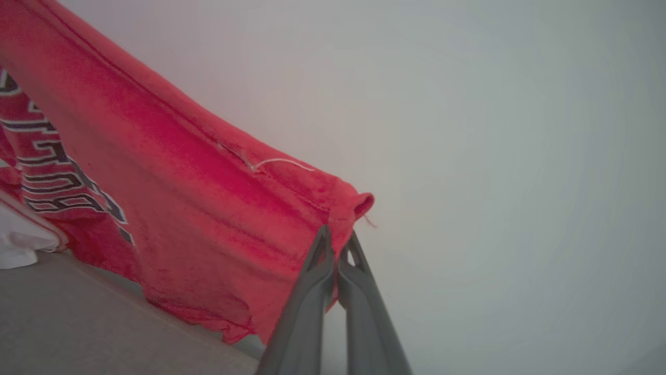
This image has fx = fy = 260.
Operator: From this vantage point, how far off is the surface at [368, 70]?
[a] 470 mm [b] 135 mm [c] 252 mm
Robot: c
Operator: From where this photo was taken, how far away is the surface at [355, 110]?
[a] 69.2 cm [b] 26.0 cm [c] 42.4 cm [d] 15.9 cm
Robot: b
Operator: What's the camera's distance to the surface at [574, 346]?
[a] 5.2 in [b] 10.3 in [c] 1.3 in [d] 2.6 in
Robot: b
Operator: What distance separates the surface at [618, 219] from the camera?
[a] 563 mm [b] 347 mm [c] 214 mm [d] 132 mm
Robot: c
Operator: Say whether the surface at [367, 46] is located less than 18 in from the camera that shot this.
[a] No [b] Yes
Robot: b
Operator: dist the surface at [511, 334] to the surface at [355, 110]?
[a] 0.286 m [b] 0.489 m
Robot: a
